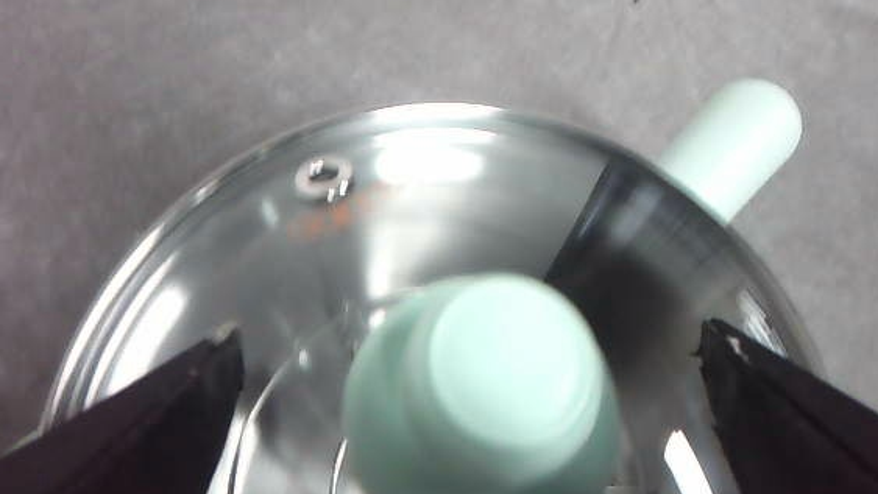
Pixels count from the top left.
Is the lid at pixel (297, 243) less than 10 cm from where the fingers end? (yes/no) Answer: Yes
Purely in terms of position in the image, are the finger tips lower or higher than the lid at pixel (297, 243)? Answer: Lower
